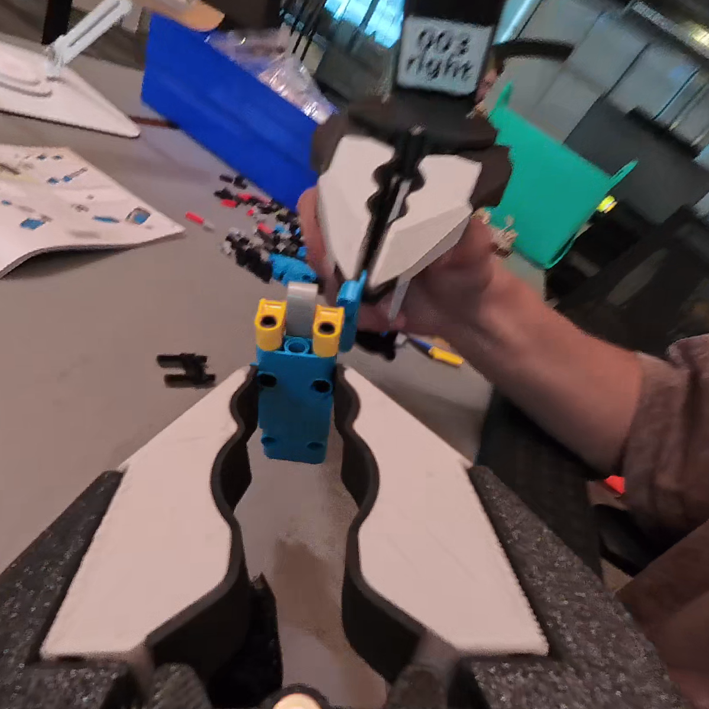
Camera distance of the spot at (x=456, y=324)? [meters]

The camera is 0.349 m from the spot at (x=456, y=324).

How long would a straight line from the spot at (x=126, y=27) to the spot at (x=328, y=88) be? [meters]

I get 2.066 m.

How far does the camera sit from the spot at (x=660, y=26)? [meters]

Roughly 5.861 m from the viewpoint.

What is the distance between the camera and the spot at (x=333, y=573)? [meters]

0.215 m.

Find the distance between the spot at (x=456, y=324) and the spot at (x=570, y=326). [meters]

Estimated: 0.094 m.

Would you say the spot at (x=328, y=88) sits under 13 m away from the camera? (Y/N)

Y

i need the depth for the spot at (x=570, y=326)
[meters]

The spot at (x=570, y=326) sits about 0.381 m away.

